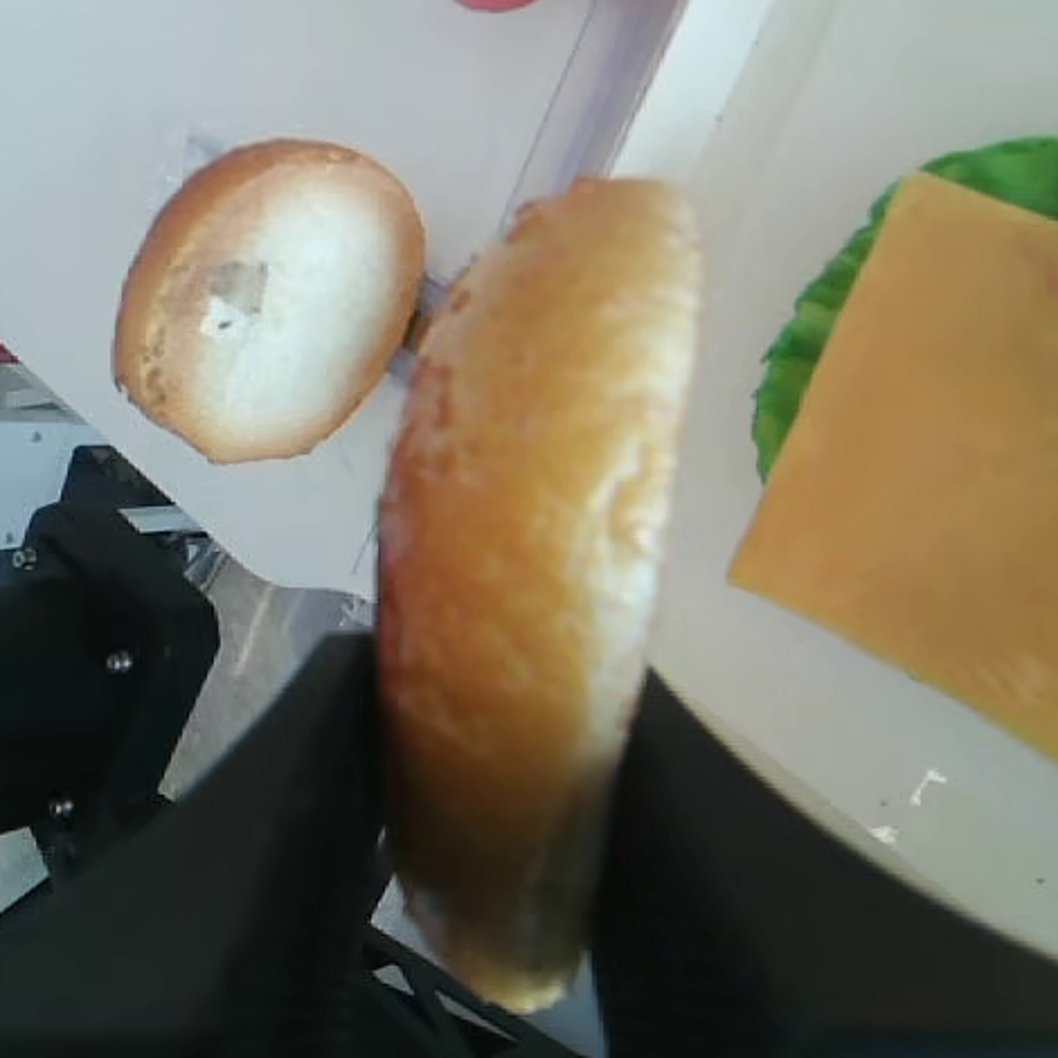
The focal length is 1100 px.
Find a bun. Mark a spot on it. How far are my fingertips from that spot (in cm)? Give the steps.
Where the fingertips would meet: pixel (472, 707), depth ≈ 12.2 cm
Bun: pixel (527, 489), depth ≈ 8.9 cm
Ahead = object depth - fingertip depth = 8.9 - 12.2 = -3.3 cm
Right of the fingertips ≈ 0.5 cm
Down from the fingertips ≈ -2.5 cm
Total distance = sqrt(ahead^2 + right^2 + down^2) = sqrt((-3.3)^2 + 0.5^2 + (-2.5)^2) = 4.2 cm
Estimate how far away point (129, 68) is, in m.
0.436
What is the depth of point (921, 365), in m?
0.214
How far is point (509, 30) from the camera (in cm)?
32.8
